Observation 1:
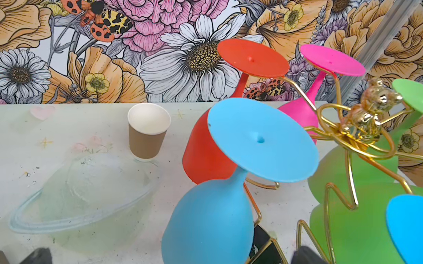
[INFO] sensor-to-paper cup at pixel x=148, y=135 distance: 45cm.
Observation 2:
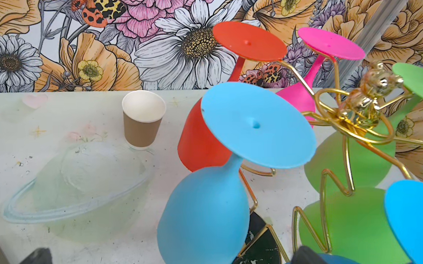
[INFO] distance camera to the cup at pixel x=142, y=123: 44cm.
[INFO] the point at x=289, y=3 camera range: 68cm.
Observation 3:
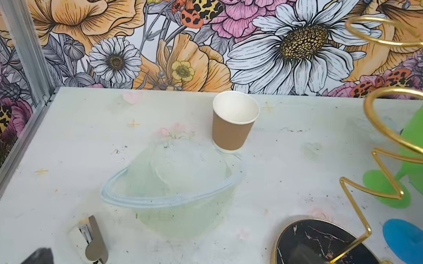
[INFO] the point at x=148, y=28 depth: 54cm.
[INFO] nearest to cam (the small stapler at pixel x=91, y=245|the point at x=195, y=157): The small stapler at pixel x=91, y=245.
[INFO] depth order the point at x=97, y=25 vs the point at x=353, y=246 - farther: The point at x=97, y=25.
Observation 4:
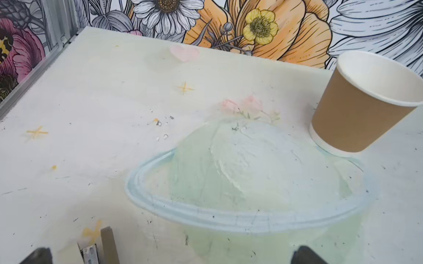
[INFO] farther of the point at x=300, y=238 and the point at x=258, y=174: The point at x=258, y=174.
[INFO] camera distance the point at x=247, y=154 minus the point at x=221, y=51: -15cm.
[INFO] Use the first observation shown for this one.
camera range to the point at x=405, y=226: 16cm.
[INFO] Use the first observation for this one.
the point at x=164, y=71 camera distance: 64cm.
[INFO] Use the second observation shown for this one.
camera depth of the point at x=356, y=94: 23cm.
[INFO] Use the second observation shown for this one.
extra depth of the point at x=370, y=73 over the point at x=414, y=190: 5cm.
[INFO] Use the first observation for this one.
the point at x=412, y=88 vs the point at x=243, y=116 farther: The point at x=412, y=88.
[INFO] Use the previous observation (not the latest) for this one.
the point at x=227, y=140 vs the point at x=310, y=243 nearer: The point at x=310, y=243.
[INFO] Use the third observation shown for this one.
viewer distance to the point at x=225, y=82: 66cm.
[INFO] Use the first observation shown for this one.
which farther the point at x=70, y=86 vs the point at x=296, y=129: The point at x=70, y=86.
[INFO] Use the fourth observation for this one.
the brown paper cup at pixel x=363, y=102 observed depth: 27cm.
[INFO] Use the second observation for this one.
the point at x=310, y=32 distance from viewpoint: 32cm.
